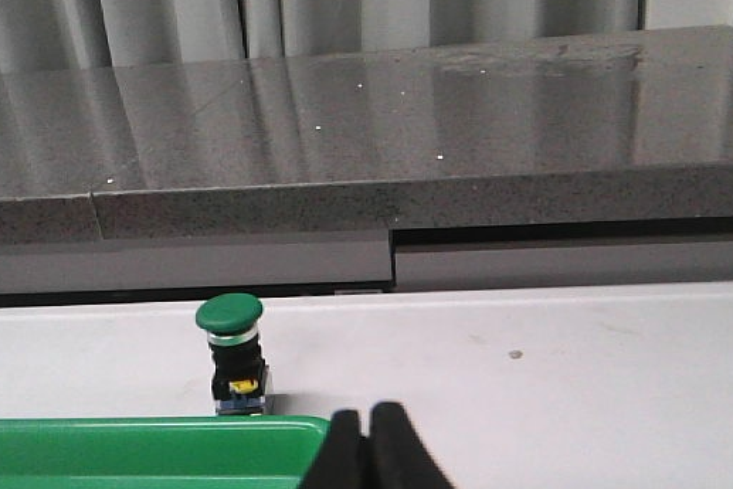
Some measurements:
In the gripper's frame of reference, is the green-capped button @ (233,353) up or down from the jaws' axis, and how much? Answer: Go 4.4 inches down.
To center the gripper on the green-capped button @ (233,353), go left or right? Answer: Left!
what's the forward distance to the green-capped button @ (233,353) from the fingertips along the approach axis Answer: Estimated 9.9 inches.
